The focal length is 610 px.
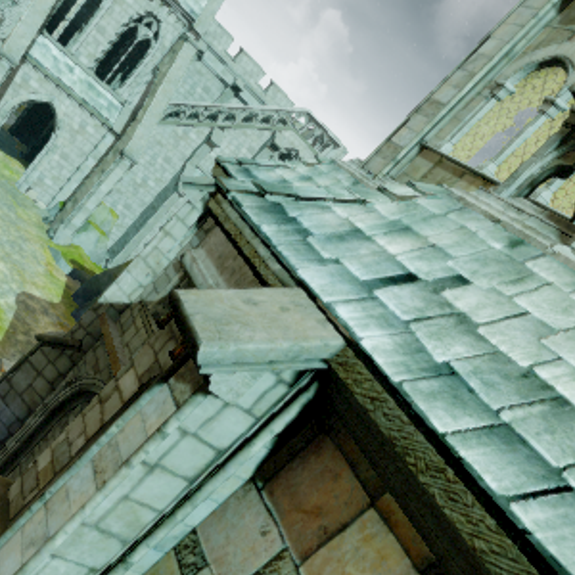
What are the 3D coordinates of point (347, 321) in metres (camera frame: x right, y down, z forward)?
(0.36, 0.23, 4.15)

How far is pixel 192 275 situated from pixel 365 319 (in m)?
2.23

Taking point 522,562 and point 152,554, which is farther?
point 152,554

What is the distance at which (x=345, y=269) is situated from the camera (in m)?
4.80

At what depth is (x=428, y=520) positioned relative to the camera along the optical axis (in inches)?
132

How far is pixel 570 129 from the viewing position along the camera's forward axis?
5.65 meters

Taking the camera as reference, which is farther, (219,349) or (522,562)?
(219,349)

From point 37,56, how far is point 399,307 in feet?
97.4

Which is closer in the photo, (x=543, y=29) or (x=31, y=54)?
(x=543, y=29)

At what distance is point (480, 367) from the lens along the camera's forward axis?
385 centimetres

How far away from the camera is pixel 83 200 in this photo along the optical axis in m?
29.0

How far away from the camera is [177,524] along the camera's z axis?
14.2 ft

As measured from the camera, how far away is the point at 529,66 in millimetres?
9812

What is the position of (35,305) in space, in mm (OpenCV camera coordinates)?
(-9602, 695, 22007)

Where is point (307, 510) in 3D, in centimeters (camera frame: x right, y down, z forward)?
(11, 144, 399)

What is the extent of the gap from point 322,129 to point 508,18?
28825mm

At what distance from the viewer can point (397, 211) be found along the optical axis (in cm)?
562

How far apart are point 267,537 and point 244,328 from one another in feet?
4.61

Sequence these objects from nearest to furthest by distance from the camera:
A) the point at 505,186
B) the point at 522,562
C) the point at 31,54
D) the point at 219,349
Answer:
the point at 522,562 < the point at 219,349 < the point at 505,186 < the point at 31,54

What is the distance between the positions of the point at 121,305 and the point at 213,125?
26081 mm

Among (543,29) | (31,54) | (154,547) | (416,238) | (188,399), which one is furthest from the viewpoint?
(31,54)

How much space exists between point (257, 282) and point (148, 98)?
27584 millimetres

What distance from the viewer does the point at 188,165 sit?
35.7m
